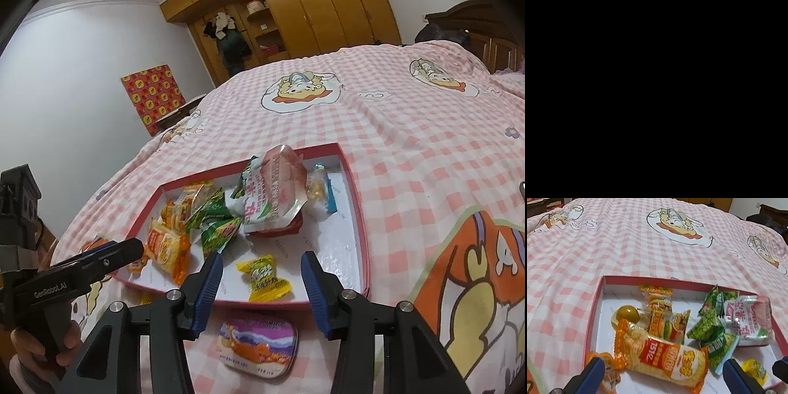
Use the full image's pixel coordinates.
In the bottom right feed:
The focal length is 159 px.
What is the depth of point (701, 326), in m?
0.185
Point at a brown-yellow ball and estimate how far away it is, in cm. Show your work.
Position in the image: (628, 313)
Edges: (616, 312), (639, 315)
Span in the image = √((639 − 616)² + (315 − 312)²) = 23 px
Actual span ≈ 2.9 cm
Depth = focal length × actual span ÷ span in the image = 159 × 2.9 ÷ 23 = 20.0 cm
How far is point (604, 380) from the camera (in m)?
0.129
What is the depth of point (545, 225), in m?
0.403
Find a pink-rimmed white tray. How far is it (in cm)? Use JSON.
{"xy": [593, 325], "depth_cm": 16.1}
